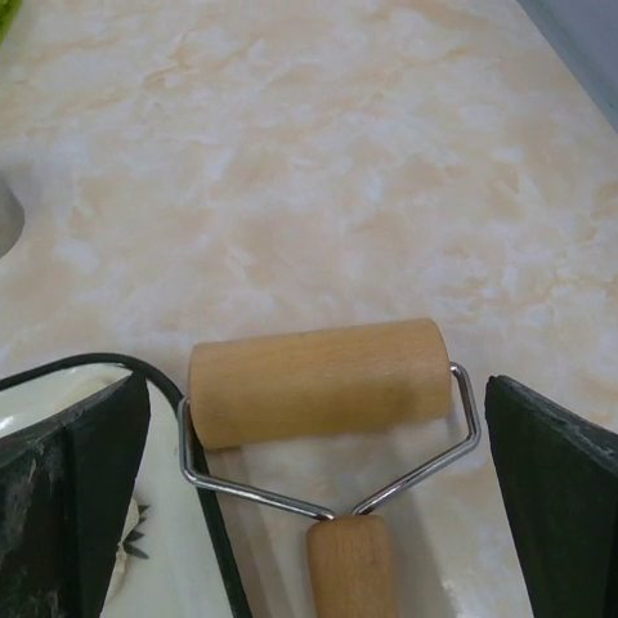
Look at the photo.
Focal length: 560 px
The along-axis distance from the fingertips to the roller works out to 3.1 cm.
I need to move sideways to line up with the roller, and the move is 0.6 cm to the right.
